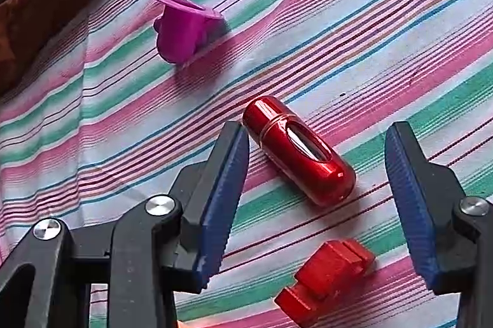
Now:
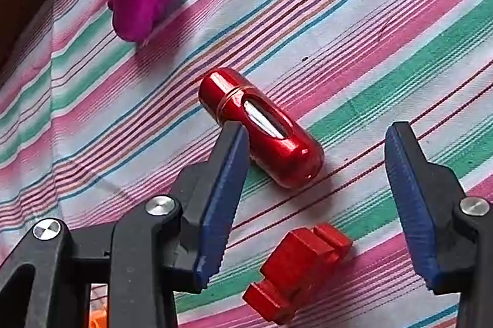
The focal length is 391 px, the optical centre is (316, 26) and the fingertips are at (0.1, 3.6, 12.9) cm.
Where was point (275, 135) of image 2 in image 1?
[313, 158]
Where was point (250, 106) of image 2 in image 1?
[292, 132]
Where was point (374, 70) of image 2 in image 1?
[404, 109]
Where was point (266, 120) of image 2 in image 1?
[304, 145]
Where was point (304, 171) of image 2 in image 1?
[337, 192]
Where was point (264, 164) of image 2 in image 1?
[301, 183]
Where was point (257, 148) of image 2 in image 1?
[294, 167]
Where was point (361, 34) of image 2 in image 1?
[394, 77]
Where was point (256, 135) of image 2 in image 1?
[296, 157]
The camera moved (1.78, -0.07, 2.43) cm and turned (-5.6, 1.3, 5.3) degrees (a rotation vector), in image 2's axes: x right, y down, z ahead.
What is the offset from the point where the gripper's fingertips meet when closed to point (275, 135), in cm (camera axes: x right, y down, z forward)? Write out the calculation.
In image 1: (313, 158)
Lens distortion: too large to triangulate
Depth by eye: about 15.7 cm
Right of the camera = (x - centre x) * depth / focal length = (275 - 316) * 15.7 / 391 = -1.6 cm
Down from the camera = (y - centre y) * depth / focal length = (135 - 26) * 15.7 / 391 = 4.4 cm
From the fingertips = (right, down, depth) - fingertips = (-1.6, 4.4, 15.7) - (0.1, 3.6, 12.9) = (-1.7, 0.8, 2.8) cm
Would closing now pinch that exact spot? no
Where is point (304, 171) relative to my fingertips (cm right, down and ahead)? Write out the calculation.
In image 1: (337, 192)
Lens distortion: too large to triangulate
Depth by eye: about 15.2 cm
Right of the camera: about -0.5 cm
Down from the camera: about 5.9 cm
From the fingertips = (right, down, depth) - fingertips = (-0.5, 5.9, 15.2) - (0.1, 3.6, 12.9) = (-0.6, 2.3, 2.3) cm
Would closing now pinch that exact spot? no
